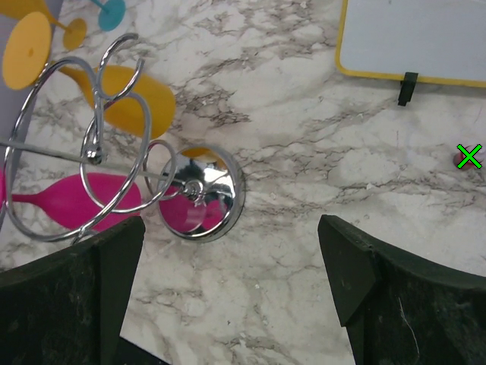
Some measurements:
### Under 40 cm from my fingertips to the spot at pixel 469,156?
yes

